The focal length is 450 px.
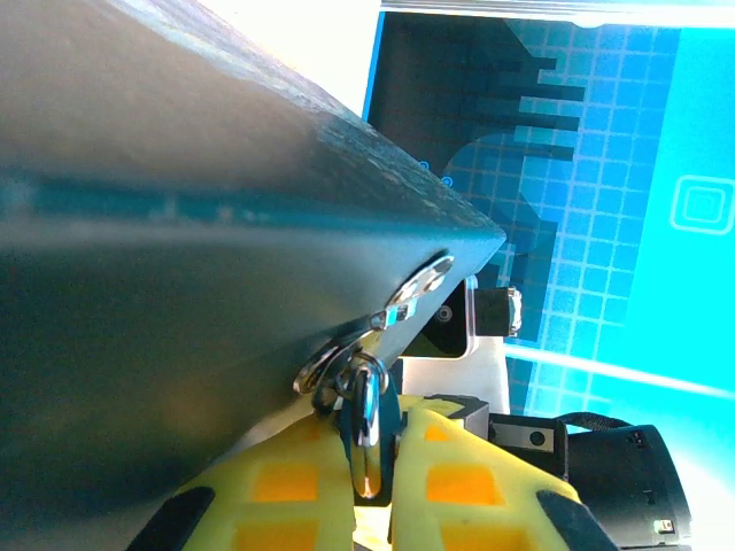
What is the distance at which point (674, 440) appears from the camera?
593 mm

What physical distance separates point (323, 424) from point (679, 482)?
207 mm

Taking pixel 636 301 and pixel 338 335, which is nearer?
pixel 338 335

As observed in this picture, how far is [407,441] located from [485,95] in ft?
2.211

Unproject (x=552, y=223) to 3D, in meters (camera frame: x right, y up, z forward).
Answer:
(0.266, 0.074, 0.638)

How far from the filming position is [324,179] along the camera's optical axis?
0.255 ft

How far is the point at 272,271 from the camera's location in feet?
0.200

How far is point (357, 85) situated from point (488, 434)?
0.507 metres

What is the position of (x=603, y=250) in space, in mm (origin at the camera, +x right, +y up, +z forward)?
(330, 34, 622)

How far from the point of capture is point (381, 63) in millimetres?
694

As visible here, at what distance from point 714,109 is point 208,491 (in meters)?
0.764

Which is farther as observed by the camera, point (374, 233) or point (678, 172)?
point (678, 172)

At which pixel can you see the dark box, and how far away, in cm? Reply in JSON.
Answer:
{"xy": [173, 230], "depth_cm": 4.5}

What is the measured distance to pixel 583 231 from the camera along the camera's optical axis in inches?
24.74

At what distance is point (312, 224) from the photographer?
0.063 meters

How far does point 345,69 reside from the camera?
527 mm

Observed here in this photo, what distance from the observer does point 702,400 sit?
58.6cm

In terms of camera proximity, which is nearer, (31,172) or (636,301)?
(31,172)
